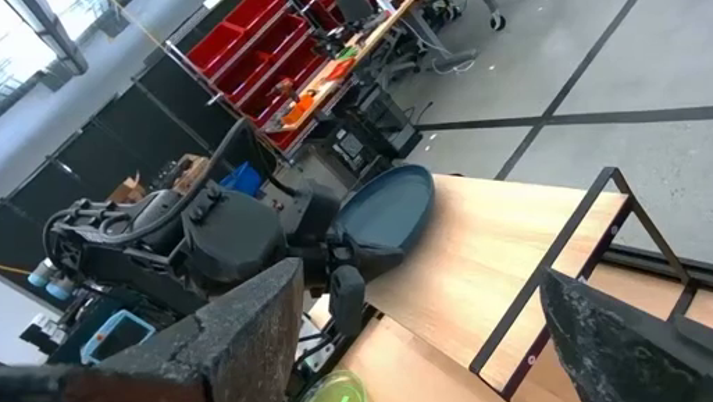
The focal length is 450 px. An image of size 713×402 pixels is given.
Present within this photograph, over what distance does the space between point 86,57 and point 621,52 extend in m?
4.464

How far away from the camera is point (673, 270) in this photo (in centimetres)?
42.8

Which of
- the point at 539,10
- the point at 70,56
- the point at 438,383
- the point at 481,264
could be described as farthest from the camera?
the point at 70,56

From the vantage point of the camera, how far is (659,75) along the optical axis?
195.1 centimetres

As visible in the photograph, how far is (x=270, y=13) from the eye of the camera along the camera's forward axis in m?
4.381

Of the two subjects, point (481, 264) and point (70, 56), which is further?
point (70, 56)

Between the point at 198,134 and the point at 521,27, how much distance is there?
3096 mm

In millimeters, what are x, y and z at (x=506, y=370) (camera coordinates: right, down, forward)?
(114, 128, 336)

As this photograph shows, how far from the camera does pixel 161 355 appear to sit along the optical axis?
63 mm

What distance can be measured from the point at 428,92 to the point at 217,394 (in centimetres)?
379.0

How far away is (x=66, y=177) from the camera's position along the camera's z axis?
4.257m

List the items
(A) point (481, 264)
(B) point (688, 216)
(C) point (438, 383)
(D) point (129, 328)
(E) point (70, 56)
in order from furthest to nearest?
(E) point (70, 56) → (D) point (129, 328) → (B) point (688, 216) → (C) point (438, 383) → (A) point (481, 264)

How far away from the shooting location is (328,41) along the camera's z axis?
3.527 m

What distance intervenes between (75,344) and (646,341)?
2.870 m

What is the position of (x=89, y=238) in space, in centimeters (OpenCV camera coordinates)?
(-26.8, 3.8, 46.0)

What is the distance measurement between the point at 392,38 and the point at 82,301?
10.668ft

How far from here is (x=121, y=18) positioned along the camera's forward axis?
4.367 metres

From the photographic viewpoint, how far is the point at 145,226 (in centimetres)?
40.9

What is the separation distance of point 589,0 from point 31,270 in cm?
512.4

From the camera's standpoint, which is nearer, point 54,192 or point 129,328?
point 129,328

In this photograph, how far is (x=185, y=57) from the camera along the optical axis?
4.239 m

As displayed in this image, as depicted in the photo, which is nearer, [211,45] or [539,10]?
[539,10]

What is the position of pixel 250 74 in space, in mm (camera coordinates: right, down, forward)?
(-1020, -1228, 4398)
